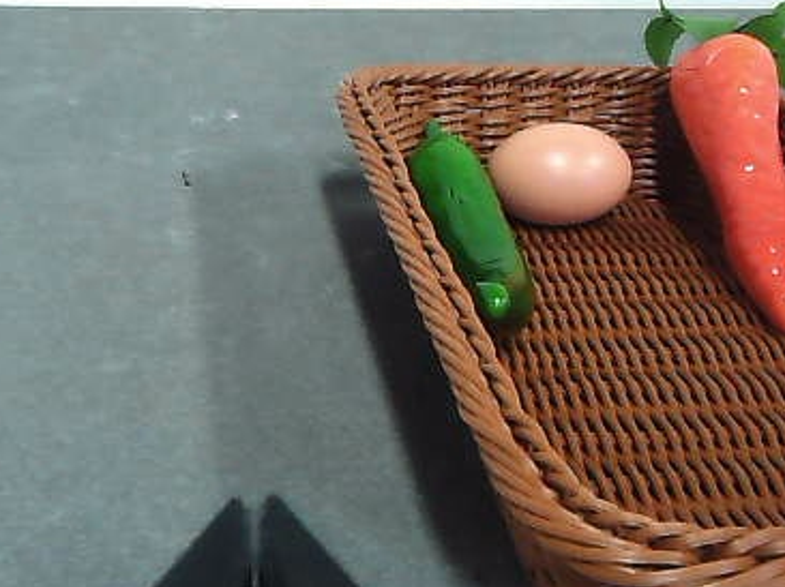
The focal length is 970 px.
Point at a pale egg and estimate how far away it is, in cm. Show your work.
Position in the image: (560, 170)
Opposite edges: (560, 123), (560, 226)
Size in the image = 226 - 123 = 103 px
Real size ≈ 4.7 cm
Distance from the camera = focal length × real size / size in the image = 970 × 4.7 / 103 = 44.3 cm
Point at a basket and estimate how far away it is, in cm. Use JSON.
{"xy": [670, 485], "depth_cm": 30.8}
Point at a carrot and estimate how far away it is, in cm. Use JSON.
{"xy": [745, 170], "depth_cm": 40.4}
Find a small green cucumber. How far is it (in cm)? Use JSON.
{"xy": [470, 219], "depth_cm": 37.2}
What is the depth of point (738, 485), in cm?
30.8
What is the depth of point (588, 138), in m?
0.437
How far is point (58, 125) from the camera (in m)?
0.554
